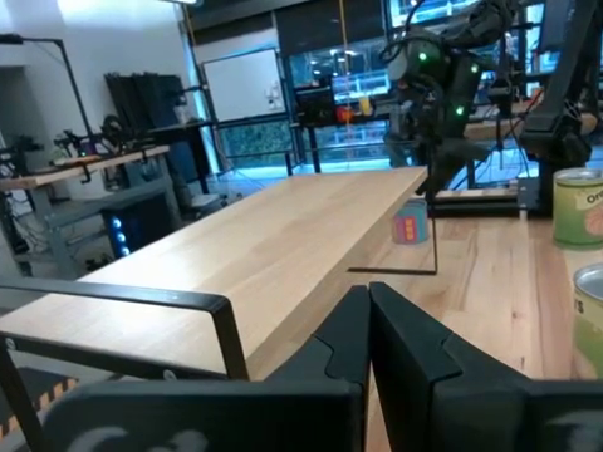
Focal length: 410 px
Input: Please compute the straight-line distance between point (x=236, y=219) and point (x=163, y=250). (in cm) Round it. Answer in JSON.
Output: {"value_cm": 8}
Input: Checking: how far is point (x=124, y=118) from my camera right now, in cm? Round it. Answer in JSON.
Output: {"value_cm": 404}
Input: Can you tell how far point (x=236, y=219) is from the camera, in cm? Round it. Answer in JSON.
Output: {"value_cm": 40}
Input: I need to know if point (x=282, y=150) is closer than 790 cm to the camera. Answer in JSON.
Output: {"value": true}
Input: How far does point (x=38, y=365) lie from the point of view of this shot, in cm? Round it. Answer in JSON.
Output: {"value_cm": 25}
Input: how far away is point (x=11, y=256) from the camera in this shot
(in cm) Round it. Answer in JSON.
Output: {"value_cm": 333}
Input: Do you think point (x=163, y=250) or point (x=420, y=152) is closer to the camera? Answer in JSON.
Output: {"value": "point (x=163, y=250)"}
